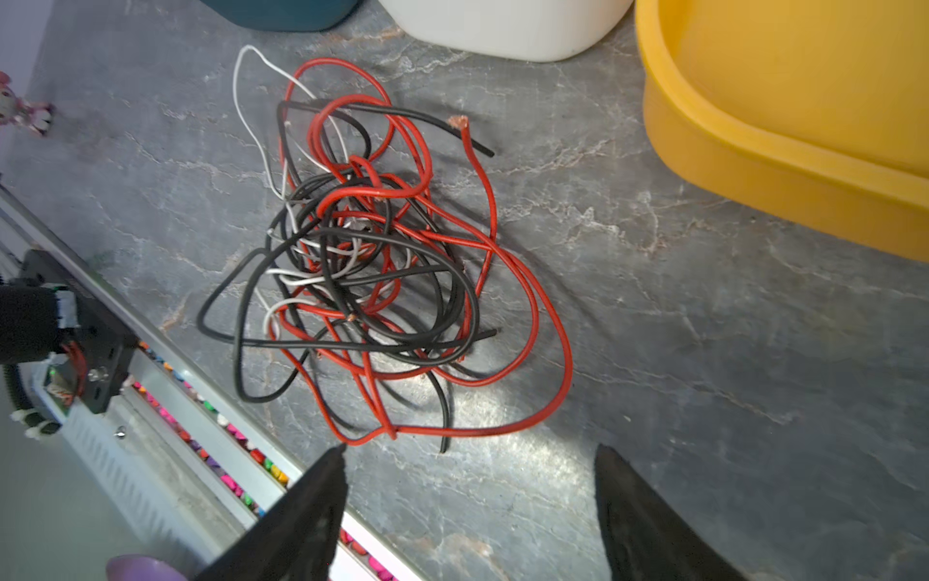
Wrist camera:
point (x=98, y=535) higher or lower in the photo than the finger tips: Lower.
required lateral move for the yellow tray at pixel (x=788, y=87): Right.
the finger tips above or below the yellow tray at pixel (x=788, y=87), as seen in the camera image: Below.
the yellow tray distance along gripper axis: 91 mm.
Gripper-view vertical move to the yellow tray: Up.
